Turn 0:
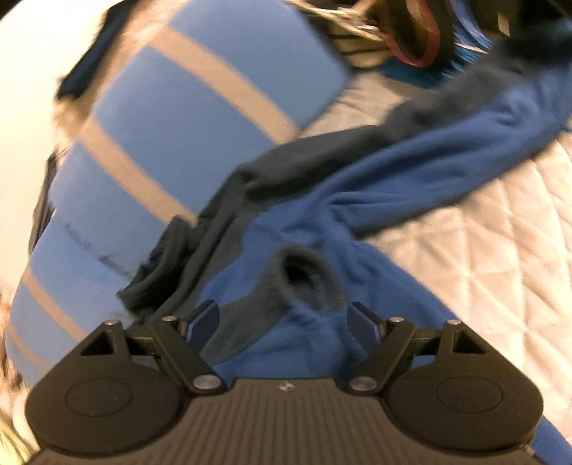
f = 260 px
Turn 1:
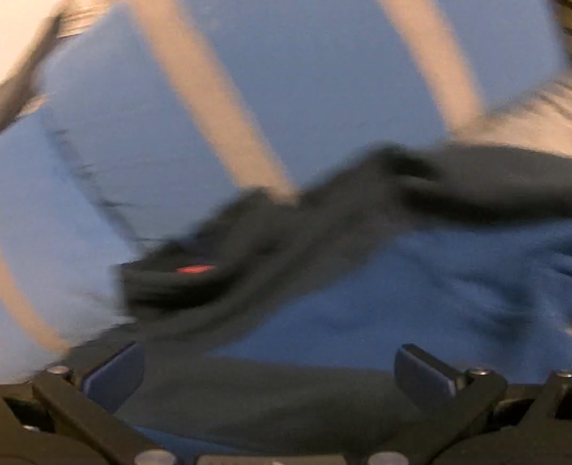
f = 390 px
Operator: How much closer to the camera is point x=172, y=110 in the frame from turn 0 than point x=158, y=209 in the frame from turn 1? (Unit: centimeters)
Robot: 6.8 cm
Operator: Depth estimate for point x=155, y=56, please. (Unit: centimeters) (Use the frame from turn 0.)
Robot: 31.0 cm
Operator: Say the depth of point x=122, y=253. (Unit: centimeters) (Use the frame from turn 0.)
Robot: 41.9 cm
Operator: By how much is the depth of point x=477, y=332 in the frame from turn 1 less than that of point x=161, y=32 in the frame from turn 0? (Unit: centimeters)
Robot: 6.2 cm
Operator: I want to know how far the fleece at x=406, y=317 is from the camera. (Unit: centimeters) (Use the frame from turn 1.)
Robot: 28.3 cm
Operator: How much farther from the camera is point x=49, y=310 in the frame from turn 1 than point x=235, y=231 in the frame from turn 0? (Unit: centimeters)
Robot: 8.5 cm
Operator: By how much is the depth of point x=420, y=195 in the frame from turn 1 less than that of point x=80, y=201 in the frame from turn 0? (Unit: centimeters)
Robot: 6.9 cm
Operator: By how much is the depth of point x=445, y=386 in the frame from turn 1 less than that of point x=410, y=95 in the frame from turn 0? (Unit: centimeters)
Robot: 20.4 cm
